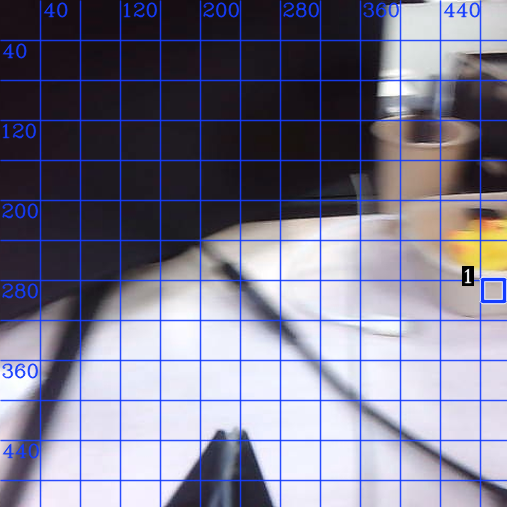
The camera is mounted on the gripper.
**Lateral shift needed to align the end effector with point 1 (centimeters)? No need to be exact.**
14 centimetres to the right

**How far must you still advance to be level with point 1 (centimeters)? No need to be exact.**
19 centimetres

